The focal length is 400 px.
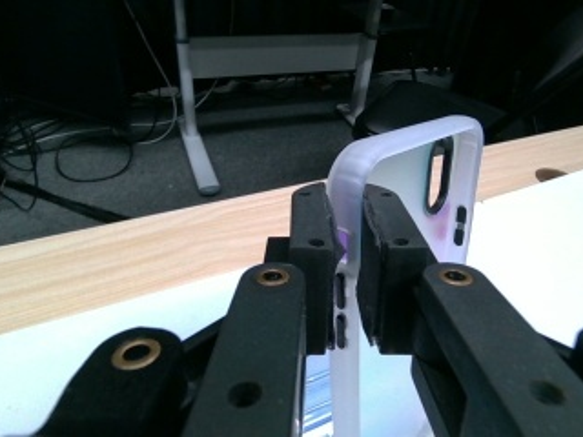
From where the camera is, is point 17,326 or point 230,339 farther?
point 17,326

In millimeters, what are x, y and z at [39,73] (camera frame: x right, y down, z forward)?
(-877, -505, 1427)

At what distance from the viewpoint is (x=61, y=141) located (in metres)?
1.59

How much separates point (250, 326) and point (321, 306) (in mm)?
26

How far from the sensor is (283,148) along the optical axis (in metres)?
1.66

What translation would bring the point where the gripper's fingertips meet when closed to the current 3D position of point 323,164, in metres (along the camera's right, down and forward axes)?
(0.113, -0.222, 1.468)

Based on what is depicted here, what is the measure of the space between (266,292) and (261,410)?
2.5 cm

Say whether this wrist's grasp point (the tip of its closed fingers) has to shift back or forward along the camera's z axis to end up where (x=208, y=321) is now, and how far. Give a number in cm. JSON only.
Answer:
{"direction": "forward", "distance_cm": 11.7}

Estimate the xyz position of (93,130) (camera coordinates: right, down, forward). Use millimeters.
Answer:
(-801, -360, 1655)

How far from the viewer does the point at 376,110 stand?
0.95 metres

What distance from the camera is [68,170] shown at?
1.45 m

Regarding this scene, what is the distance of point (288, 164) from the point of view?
1564 mm

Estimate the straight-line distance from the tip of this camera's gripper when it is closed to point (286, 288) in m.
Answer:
0.04

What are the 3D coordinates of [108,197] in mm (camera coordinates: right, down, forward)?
(-604, -69, 1348)

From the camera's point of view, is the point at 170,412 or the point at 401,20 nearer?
the point at 170,412

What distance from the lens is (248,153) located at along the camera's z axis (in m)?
1.60

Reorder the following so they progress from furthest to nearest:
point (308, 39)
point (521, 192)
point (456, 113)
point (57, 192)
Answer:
point (308, 39) → point (57, 192) → point (456, 113) → point (521, 192)

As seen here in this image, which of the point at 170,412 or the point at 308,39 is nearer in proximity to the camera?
the point at 170,412

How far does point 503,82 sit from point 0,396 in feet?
4.07

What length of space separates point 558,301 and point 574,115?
1.18 meters

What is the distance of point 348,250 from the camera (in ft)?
0.35

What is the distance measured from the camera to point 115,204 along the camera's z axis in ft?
4.34

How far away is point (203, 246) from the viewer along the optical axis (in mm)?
302

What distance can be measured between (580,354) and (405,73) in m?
2.49

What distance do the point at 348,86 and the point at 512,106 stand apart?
160.5cm

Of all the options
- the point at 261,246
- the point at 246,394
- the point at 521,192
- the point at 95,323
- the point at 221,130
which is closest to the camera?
the point at 246,394

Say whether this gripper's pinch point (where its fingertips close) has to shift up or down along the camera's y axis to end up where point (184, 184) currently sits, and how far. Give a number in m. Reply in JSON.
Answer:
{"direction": "up", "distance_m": 0.127}
